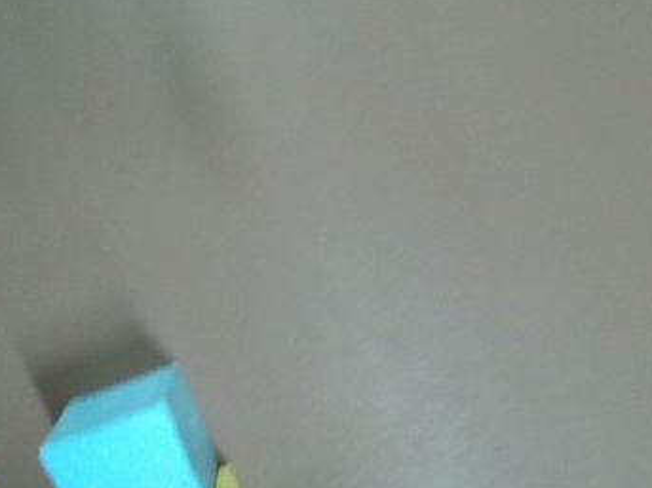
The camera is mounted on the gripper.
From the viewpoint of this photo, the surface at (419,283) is 39.5 centimeters away.
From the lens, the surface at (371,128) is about 38.2 centimeters away.
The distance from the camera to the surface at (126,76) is 36.4 centimeters.
